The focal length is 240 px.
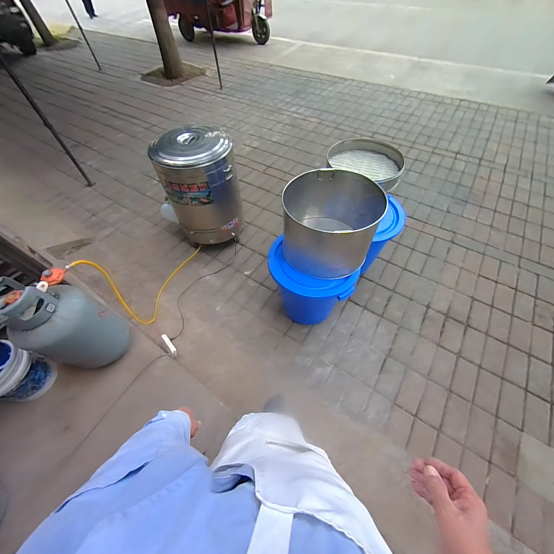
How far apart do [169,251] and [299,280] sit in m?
1.466

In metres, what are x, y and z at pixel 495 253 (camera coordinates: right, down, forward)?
(1.912, -0.203, 2.102)

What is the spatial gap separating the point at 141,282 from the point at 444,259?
2.593 m

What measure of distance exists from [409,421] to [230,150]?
2.024 meters

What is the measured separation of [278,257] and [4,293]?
122.8 cm

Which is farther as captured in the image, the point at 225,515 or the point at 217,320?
the point at 217,320

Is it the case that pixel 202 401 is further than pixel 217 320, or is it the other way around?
pixel 217 320

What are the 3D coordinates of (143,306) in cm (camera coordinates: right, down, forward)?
(-103.5, 22.9, 186.7)

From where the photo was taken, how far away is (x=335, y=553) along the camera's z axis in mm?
187

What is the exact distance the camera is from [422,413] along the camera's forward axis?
4.696 feet

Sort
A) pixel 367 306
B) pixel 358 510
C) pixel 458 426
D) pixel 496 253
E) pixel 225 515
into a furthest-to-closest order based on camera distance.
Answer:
pixel 496 253, pixel 367 306, pixel 458 426, pixel 358 510, pixel 225 515

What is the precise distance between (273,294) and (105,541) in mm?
1747

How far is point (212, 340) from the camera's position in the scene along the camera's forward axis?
1692 millimetres

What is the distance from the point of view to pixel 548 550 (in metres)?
1.090

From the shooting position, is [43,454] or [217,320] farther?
[217,320]

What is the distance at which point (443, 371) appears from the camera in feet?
5.137

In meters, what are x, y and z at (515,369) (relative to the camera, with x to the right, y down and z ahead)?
(1.540, 0.597, 1.555)

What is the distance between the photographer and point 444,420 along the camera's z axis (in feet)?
4.648

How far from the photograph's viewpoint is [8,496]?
1043 mm

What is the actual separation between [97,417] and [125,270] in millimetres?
1194

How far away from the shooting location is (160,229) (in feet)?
7.830

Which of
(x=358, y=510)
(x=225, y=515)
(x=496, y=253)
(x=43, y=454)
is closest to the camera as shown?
(x=225, y=515)

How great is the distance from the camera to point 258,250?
7.495ft
